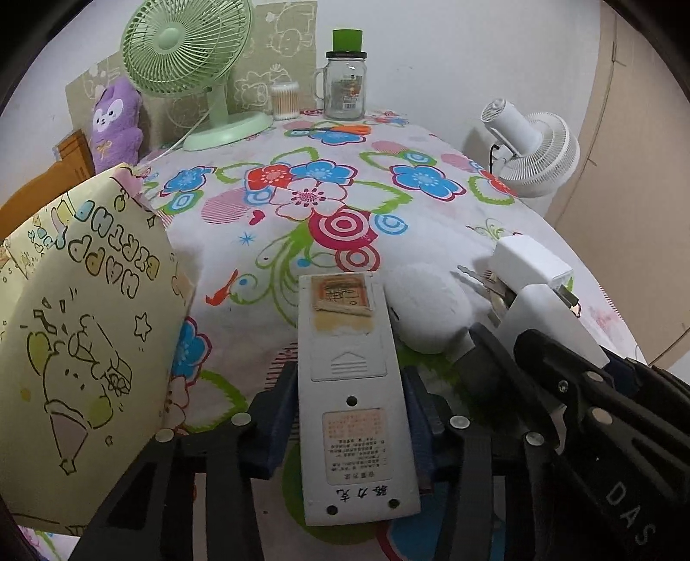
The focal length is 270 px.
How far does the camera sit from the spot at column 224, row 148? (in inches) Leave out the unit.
12.8
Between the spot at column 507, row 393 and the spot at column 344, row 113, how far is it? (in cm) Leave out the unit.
48.8
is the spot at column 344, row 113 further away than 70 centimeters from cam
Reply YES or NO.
NO
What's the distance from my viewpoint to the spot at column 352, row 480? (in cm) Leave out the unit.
8.0
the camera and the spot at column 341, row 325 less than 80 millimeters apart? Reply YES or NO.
NO
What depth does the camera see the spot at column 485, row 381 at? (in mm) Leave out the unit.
95
